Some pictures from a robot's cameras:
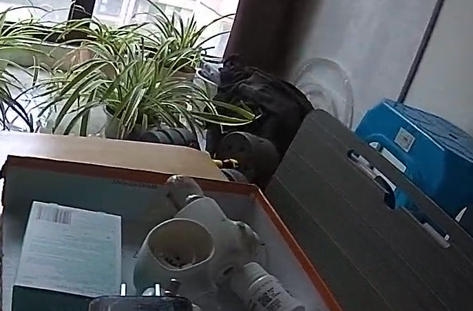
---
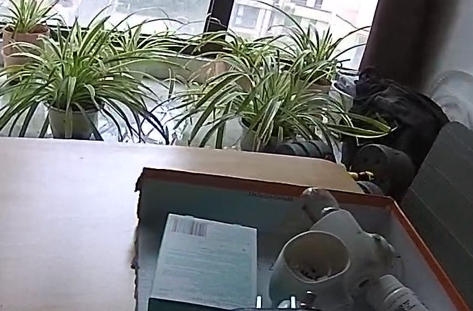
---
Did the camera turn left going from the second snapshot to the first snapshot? No.
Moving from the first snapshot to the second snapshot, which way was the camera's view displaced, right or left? Left.
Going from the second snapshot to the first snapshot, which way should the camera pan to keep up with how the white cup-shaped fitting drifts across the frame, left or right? Left.
